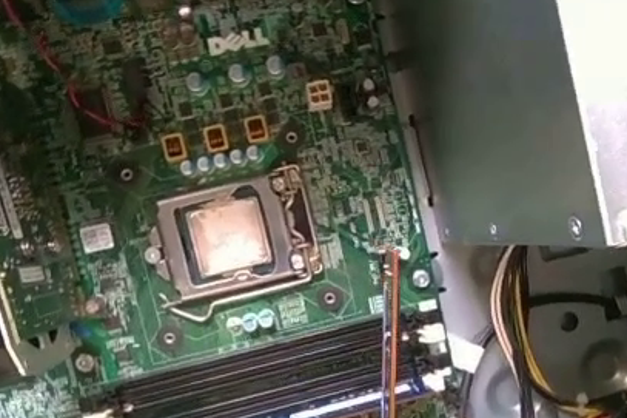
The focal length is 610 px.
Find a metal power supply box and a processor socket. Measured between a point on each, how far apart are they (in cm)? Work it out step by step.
Metal power supply box: at (621, 62), depth ~ 14.2 cm
Processor socket: at (234, 242), depth ~ 27.0 cm
Offset across the image ~ 11.8 cm
Depth offset = 27.0 - 14.2 = 12.8 cm
Distance = sqrt(offset across the image**2 + depth offset**2) = sqrt(11.8**2 + 12.8**2) = 17.4 cm
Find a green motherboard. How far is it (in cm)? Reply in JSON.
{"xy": [179, 158], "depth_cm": 26.4}
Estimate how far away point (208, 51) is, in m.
0.269
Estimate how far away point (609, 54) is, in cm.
14.1
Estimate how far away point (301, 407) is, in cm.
26.9
